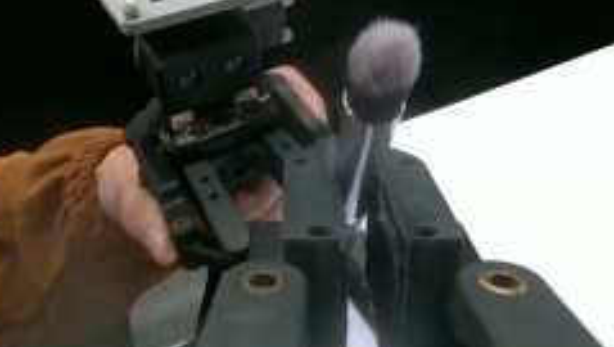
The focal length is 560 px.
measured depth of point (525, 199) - 0.374 m
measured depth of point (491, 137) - 0.466 m
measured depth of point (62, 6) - 1.105 m
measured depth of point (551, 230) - 0.338 m
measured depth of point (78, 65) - 1.162 m
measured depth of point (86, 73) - 1.171 m
